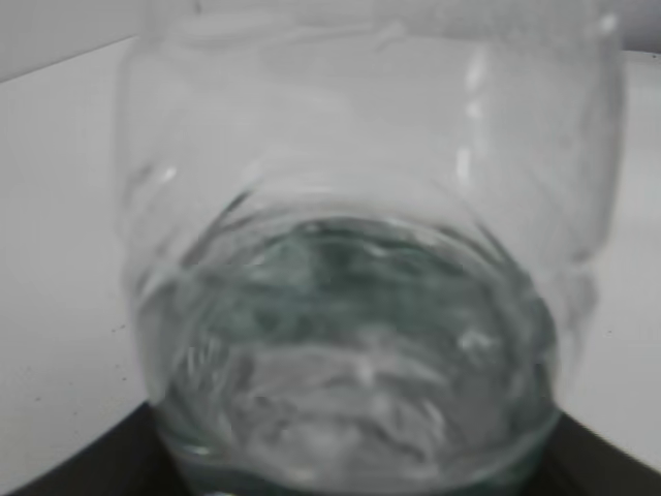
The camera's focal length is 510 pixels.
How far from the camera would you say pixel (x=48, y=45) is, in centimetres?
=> 47.8 centimetres
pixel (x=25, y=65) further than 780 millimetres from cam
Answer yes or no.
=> No
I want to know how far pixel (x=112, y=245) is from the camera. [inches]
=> 9.7 inches
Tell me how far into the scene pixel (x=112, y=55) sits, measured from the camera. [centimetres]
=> 51.2 centimetres
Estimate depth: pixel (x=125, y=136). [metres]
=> 0.347 metres
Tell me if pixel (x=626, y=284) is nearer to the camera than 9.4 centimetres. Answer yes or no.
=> No
